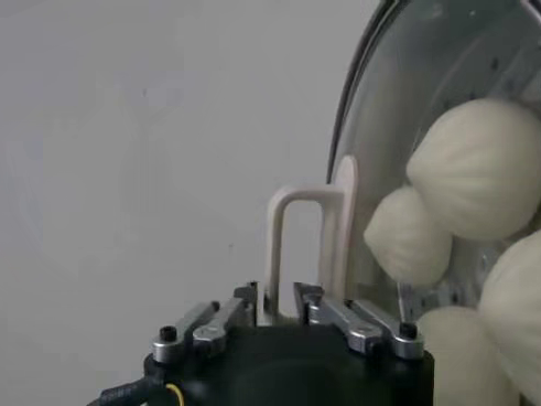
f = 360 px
### Give the 3D distance separating pixel [94, 323] and pixel [412, 280]. [millimetres]
approximately 485 millimetres

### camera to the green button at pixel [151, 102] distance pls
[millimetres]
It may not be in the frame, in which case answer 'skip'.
skip

### Find a baozi. Give the pixel, then the depth in millimetres. It may not be in the frame, in which case answer 'skip'.
[475, 169], 188 millimetres

